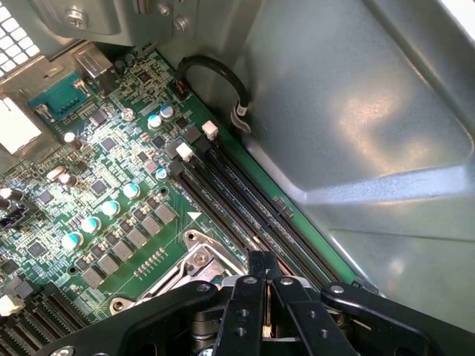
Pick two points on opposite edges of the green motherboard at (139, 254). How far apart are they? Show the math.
Actual span: about 13.4 cm
Endpoints: (78, 309), (250, 157)
Span in pixels = sqrt((250 - 78)^2 + (309 - 157)^2) = 230 px
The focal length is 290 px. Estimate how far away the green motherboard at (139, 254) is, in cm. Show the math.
Distance = focal length * actual span / span in pixels = 290 * 13.4 / 230 = 16.9 cm
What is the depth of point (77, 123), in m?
0.172
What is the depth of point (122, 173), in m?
0.174
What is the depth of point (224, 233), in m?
0.182
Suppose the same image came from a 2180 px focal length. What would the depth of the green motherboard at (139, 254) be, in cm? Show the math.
Distance = focal length * actual span / span in pixels = 2180 * 13.4 / 230 = 127.0 cm
